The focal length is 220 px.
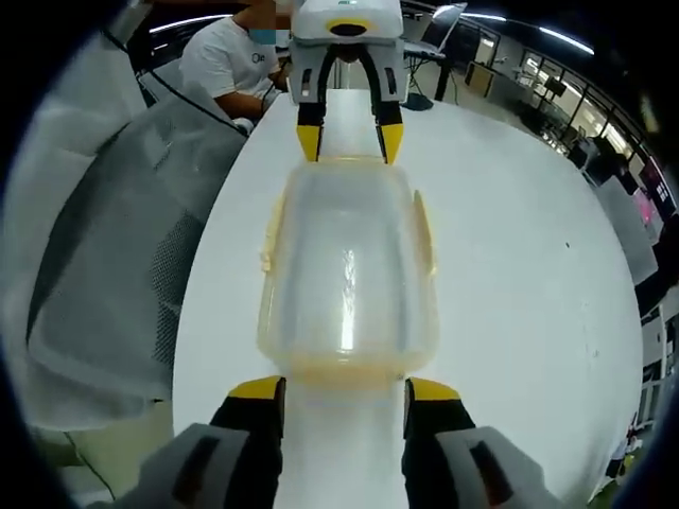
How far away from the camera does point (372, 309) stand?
0.20 meters

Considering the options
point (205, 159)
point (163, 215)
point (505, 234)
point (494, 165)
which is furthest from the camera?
point (494, 165)

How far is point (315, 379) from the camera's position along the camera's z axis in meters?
0.17

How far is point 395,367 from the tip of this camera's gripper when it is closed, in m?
0.07

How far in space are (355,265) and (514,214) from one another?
27.8 centimetres

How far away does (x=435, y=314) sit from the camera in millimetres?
201

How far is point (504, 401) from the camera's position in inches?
6.18

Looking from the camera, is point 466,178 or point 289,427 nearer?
point 289,427

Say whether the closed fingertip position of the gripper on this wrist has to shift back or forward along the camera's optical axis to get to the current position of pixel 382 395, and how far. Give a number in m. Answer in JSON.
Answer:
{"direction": "forward", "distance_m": 0.042}

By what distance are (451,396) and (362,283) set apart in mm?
144

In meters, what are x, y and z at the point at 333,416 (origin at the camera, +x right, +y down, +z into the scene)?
(-0.006, 0.125, 0.161)

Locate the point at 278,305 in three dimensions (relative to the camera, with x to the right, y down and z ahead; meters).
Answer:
(-0.057, 0.034, 0.199)

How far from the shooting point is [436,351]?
18.6cm

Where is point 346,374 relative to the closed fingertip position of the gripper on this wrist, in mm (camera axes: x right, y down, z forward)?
(-6, 34, 48)

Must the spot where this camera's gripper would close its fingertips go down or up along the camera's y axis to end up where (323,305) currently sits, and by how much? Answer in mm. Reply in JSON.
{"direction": "up", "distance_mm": 23}

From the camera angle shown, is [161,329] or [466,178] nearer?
[161,329]

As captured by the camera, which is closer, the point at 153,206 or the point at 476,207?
the point at 153,206

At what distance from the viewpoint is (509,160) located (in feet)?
1.13

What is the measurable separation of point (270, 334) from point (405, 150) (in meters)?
0.34

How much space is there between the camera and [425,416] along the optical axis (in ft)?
0.21

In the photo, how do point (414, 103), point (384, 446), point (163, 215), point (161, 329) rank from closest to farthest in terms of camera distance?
point (384, 446) → point (161, 329) → point (163, 215) → point (414, 103)

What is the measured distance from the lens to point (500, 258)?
23.2 cm

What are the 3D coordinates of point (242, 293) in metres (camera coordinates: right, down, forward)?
(-0.098, 0.024, 0.209)

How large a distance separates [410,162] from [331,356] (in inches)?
11.49

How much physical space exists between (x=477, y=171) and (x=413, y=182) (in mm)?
152

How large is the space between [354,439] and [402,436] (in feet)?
0.14

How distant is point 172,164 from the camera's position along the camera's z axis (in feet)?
0.73
